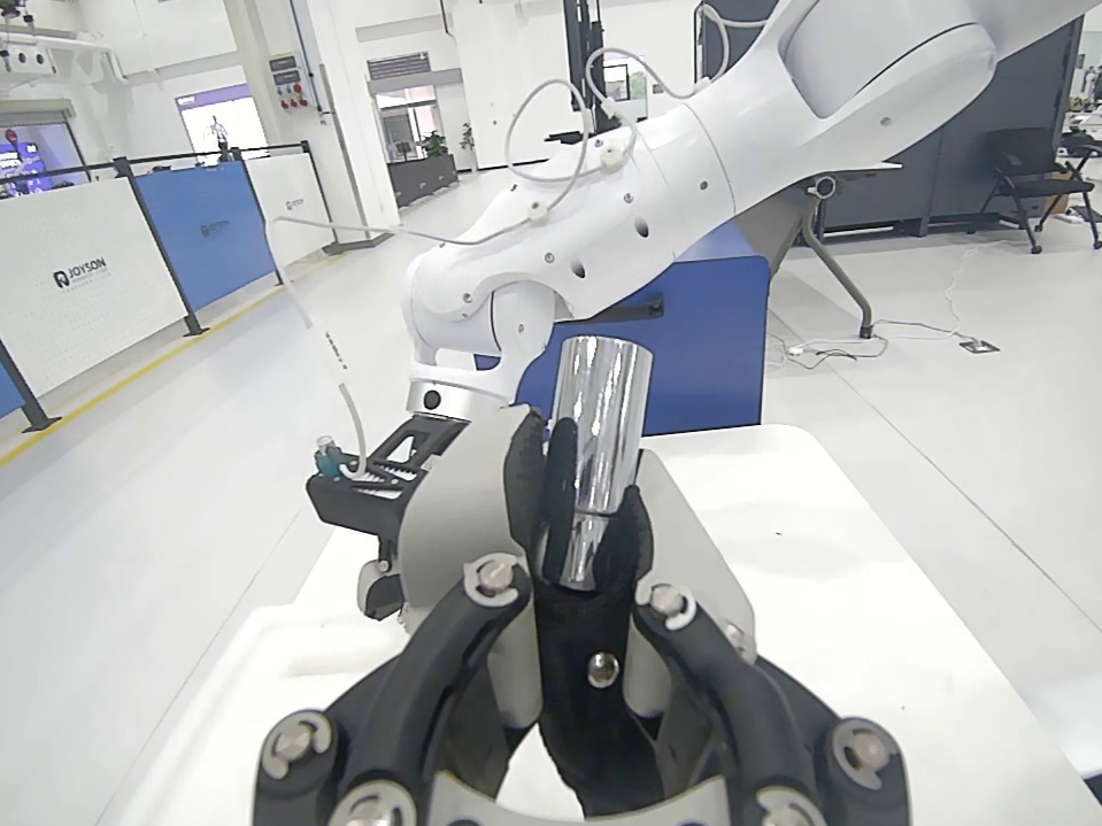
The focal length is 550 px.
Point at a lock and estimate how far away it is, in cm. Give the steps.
Location: (601, 422)
Edges: (573, 587), (609, 338)
Apparent size = sqrt((609 - 573)^2 + (587 - 338)^2) = 252 px
Actual size ≈ 5.7 cm
Depth = focal length * actual size / apparent size = 550 * 5.7 / 252 = 12.4 cm
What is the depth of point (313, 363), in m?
3.061
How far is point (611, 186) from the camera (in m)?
0.345
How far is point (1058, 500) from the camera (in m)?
1.481
